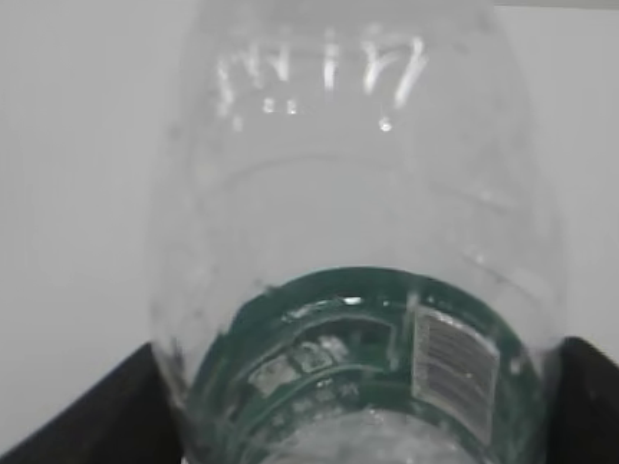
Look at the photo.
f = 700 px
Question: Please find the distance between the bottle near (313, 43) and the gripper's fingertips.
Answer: 30.8cm

